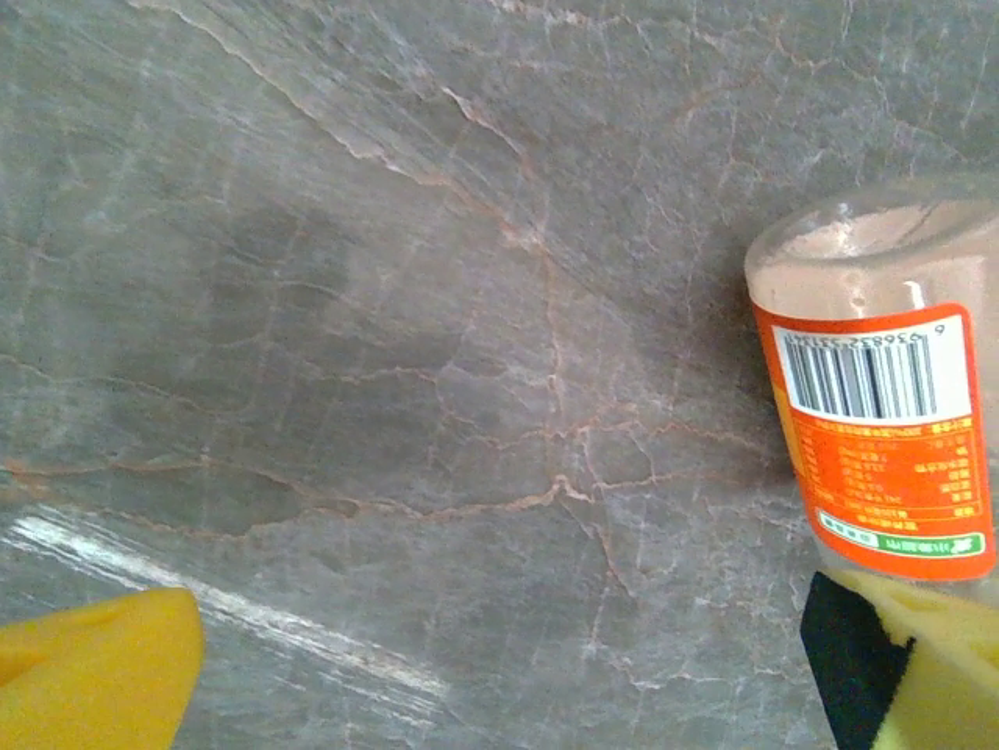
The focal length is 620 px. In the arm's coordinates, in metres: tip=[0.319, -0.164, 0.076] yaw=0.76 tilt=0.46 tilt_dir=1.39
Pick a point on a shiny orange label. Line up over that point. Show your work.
Shiny orange label: at (882, 408)
Spot straight below the gripper: (406, 472)
Gap right in the image ≈ 0.094 m
Gap up in the image ≈ 0.018 m
Image right, in the arm's axes = (cos(yaw), sin(yaw)) = (cos(0.76), sin(0.76)) = (0.725, 0.689)
Image up, in the arm's axes = (-sin(yaw), cos(yaw)) = (-0.689, 0.725)
Move = gap right * image right + gap up * image up = 0.094 * (0.725, 0.689) + 0.018 * (-0.689, 0.725) = (0.056, 0.078) m
Goal = tip + move = (0.319, -0.164) + (0.056, 0.078) = (0.375, -0.086) m
Length of the move = sqrt(0.056^2 + 0.078^2) = 0.096 m
Already lined up (within 0.02 m)? 0.096 >= 0.02, so no
